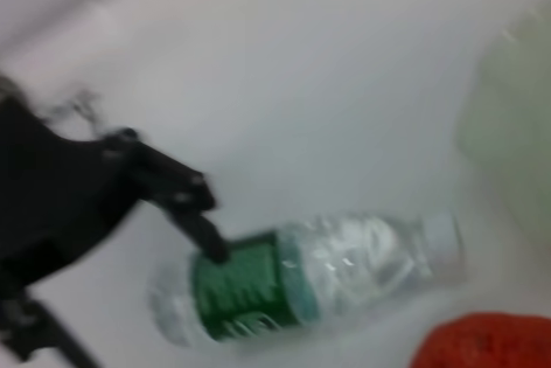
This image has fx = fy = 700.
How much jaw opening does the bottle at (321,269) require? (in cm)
5.9 cm
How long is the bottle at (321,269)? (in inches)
7.2 in
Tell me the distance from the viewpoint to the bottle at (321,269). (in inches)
15.3 in
